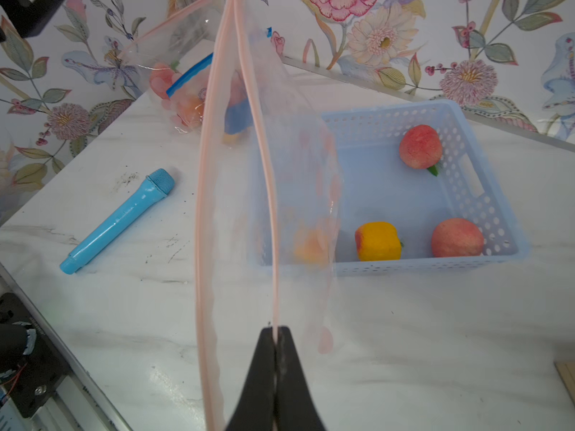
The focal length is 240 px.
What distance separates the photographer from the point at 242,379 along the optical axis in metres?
0.325

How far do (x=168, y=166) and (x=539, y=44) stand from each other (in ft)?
2.280

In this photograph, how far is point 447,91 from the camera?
1.704ft

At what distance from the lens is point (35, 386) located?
336 millimetres

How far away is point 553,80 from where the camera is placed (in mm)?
436

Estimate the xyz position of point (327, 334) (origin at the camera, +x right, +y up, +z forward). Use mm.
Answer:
(55, -157, 353)

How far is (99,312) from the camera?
0.385 meters

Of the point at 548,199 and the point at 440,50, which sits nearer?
the point at 548,199

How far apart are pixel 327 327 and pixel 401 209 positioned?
219 mm

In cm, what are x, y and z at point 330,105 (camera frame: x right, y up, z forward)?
(9.4, 23.0, 53.9)

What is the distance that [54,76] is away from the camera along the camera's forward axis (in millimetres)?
494

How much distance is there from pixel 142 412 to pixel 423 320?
405 millimetres

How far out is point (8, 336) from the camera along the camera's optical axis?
331 mm

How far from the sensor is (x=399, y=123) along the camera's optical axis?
433 mm

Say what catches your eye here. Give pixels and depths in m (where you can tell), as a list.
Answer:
- zip-top bag [295,179]
- basket [422,266]
- yellow fruit [377,241]: 0.346 m

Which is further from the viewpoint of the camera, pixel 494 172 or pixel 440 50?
pixel 440 50

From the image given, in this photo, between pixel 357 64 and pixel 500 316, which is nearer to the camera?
pixel 500 316

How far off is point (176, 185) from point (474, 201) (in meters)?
0.514
